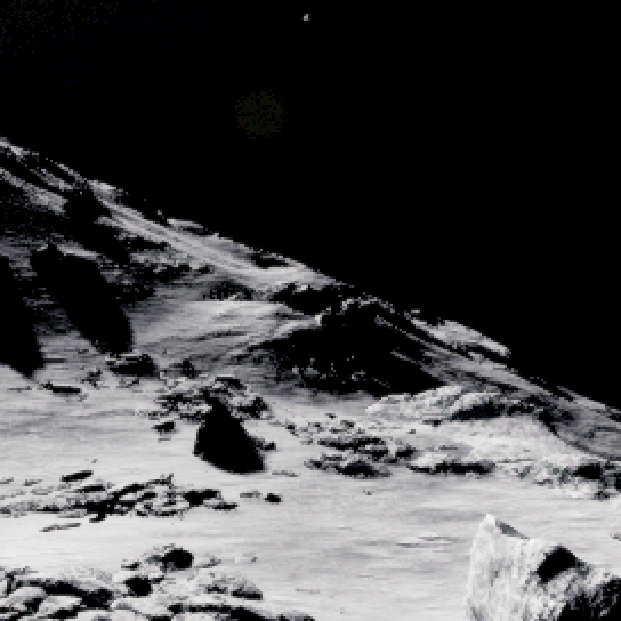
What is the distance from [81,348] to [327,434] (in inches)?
809

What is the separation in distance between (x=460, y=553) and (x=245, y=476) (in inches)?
400

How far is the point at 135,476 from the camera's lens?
90.6 feet

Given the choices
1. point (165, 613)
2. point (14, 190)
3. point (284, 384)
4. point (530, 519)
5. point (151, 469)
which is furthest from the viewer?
point (14, 190)

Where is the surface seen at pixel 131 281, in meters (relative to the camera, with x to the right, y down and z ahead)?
(-14.20, -2.35, 59.51)

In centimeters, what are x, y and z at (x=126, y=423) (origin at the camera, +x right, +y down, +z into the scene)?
(-861, 531, 3582)

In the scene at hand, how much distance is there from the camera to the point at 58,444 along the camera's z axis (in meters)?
32.3

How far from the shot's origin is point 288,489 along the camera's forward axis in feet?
84.9

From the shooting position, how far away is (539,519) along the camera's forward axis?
23.7 meters

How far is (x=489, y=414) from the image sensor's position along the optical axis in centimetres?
4006

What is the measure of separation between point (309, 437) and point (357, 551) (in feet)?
47.5

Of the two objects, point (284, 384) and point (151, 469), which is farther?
point (284, 384)

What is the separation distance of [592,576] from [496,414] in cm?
3414

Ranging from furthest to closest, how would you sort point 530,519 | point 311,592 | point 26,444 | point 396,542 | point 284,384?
point 284,384, point 26,444, point 530,519, point 396,542, point 311,592

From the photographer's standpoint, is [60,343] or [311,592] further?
[60,343]

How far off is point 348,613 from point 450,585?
11.5ft

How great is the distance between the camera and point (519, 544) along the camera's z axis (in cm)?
780

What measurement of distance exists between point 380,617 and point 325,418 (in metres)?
24.5

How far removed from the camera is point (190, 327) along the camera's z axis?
50946 millimetres

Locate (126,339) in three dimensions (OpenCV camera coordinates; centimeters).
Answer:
(-1184, 180, 4876)

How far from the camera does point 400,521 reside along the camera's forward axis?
2267 centimetres

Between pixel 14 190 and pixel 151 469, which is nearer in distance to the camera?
pixel 151 469

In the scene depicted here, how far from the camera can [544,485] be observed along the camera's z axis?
95.0 feet
